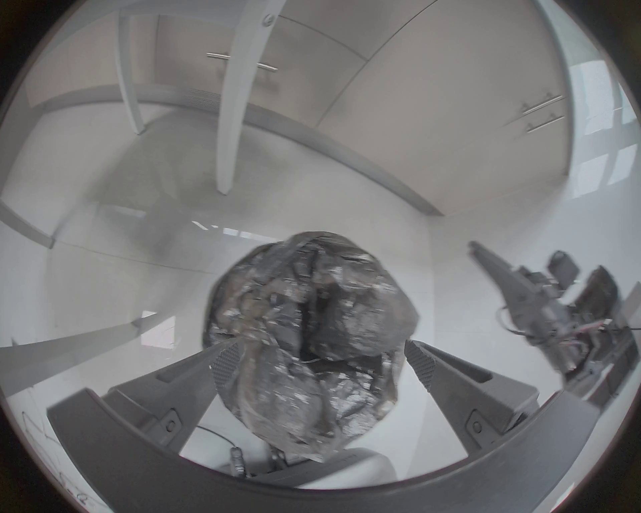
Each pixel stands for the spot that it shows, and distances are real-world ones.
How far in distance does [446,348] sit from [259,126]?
118.9cm

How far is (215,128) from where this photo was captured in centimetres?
38.0

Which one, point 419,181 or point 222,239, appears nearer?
point 222,239

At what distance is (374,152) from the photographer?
1.576 ft

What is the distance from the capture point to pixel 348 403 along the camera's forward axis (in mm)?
180

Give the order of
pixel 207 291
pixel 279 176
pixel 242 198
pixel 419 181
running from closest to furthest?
1. pixel 207 291
2. pixel 242 198
3. pixel 279 176
4. pixel 419 181

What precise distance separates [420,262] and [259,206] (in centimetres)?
74.4

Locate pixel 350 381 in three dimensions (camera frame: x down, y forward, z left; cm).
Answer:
(16.6, 19.9, -3.9)

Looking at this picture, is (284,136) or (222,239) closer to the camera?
(222,239)

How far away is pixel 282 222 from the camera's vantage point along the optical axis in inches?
17.41

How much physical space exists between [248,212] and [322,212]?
0.218 metres

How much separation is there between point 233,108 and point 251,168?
0.862 ft

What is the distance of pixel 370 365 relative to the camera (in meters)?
0.217

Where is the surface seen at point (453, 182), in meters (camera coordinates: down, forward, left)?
(-0.291, 0.539, -0.519)

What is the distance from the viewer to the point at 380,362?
0.211m

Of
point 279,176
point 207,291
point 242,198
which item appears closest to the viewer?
point 207,291

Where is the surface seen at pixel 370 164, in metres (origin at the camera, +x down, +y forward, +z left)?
(-0.353, 0.596, -0.190)

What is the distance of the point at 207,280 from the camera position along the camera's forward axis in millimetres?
325

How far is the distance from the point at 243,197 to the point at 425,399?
1.141 m

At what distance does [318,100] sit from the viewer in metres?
0.327

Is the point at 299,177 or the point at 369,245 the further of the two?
the point at 369,245

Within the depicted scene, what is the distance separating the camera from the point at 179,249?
0.305 meters

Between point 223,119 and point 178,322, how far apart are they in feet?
1.219
